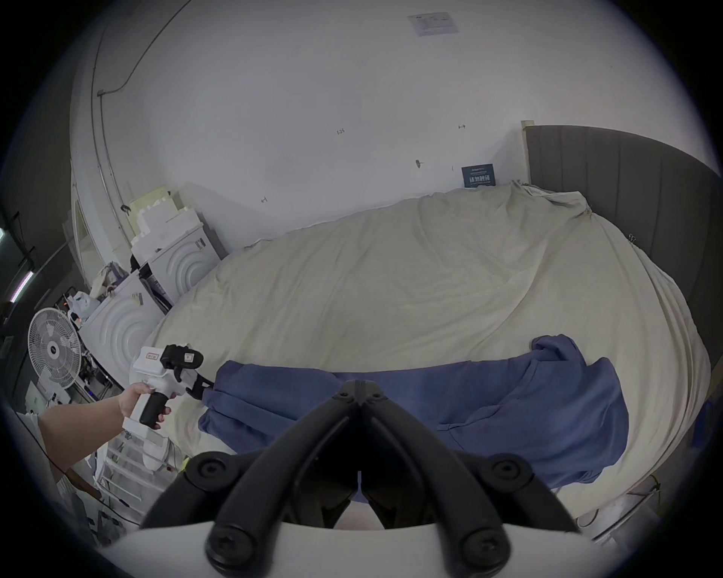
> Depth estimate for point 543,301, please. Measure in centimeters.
Estimated at 28.4 cm.
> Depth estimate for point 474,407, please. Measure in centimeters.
About 20.8 cm.
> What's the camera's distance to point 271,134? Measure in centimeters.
That's 96.7 cm.
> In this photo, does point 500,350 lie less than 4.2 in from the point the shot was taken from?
Nope
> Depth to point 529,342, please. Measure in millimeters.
Roughly 248 mm.
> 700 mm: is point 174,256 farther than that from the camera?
Yep
